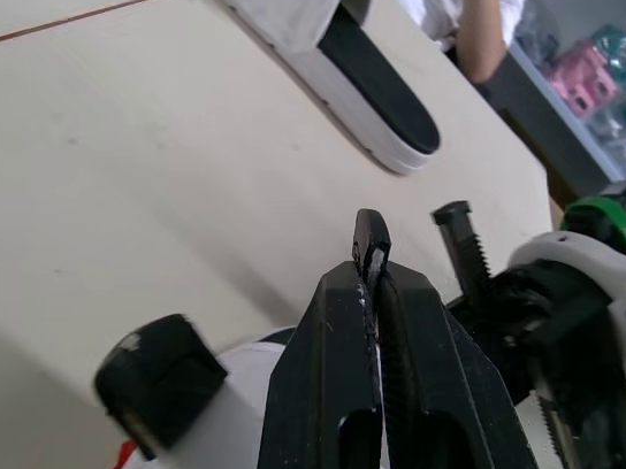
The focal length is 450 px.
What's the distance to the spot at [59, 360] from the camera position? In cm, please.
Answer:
The depth is 13.8cm.
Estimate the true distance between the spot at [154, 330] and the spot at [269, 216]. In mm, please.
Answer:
Approximately 150mm.
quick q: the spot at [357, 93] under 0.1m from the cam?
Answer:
no
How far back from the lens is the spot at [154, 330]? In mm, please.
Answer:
That's 80mm.
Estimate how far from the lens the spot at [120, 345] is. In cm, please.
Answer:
Somewhere near 7.5cm.
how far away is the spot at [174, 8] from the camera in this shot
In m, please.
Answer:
Looks like 0.262m.
